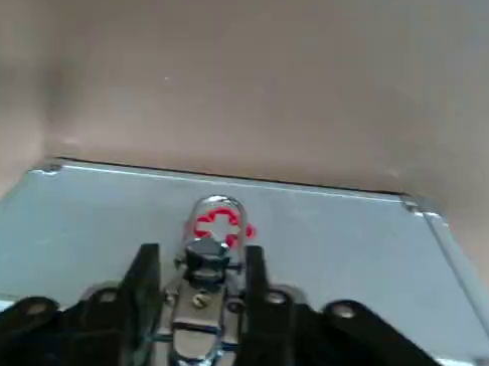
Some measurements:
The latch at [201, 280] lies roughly 0.9 centimeters from the fingertips.
